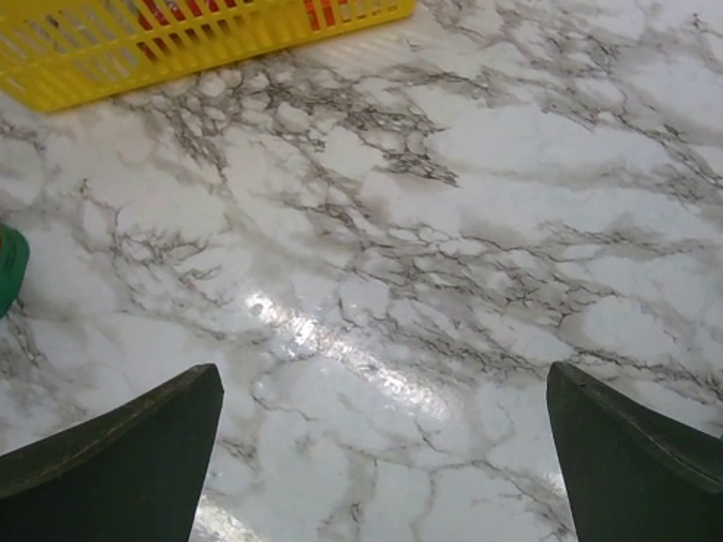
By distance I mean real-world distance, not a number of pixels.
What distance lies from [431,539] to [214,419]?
27.6 centimetres

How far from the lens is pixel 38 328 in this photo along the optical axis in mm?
496

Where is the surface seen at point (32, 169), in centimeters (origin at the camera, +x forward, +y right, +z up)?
(56.6, -30.8, 9.5)

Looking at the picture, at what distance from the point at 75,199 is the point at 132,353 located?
16.7 cm

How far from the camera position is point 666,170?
1.445 ft

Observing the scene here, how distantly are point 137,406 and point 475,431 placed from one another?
0.315 metres

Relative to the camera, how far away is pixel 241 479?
1.355 ft

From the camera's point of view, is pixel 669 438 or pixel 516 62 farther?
pixel 516 62

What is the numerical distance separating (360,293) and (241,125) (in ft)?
0.669

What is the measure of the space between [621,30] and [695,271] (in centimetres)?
23.4

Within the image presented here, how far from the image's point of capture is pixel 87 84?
1.817 ft

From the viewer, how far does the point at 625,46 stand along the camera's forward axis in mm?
493

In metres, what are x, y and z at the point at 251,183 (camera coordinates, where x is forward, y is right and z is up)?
(0.511, -0.094, 0.075)

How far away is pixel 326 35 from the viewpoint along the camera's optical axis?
1.795ft

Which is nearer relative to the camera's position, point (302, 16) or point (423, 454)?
point (423, 454)

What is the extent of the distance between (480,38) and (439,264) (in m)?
0.225

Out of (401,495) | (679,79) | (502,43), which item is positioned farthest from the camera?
(502,43)

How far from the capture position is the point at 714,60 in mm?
471

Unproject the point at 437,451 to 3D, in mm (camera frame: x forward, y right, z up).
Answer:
(393, 53, -126)

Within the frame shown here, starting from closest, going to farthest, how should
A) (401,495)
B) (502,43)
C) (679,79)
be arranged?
(401,495) < (679,79) < (502,43)

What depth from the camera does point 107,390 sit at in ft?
1.515

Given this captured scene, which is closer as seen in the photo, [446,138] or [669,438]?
[669,438]

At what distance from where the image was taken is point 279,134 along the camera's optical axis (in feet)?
1.727
